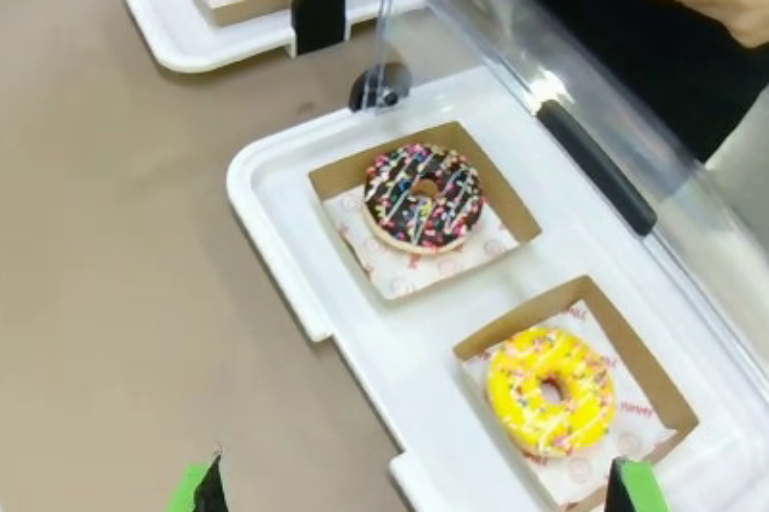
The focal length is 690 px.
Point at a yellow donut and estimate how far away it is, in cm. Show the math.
Location: (543, 355)
Edges: (522, 331), (580, 448)
Size in the image = √((580 − 522)² + (448 − 331)²) = 131 px
Actual size ≈ 9.0 cm
Distance from the camera = focal length × actual size ÷ size in the image = 690 × 9.0 ÷ 131 = 47.4 cm
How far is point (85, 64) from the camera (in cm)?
61.0
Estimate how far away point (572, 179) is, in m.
0.591
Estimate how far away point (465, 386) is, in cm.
48.4
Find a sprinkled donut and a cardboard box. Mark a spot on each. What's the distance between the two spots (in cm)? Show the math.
Sprinkled donut: at (424, 202), depth ≈ 52.6 cm
Cardboard box: at (397, 275), depth ≈ 52.2 cm
Offset across the image ≈ 5.9 cm
Depth offset = 52.6 − 52.2 = 0.4 cm
Total distance = √(offset across the image² + depth offset²) = √(5.9² + 0.4²) = 5.9 cm
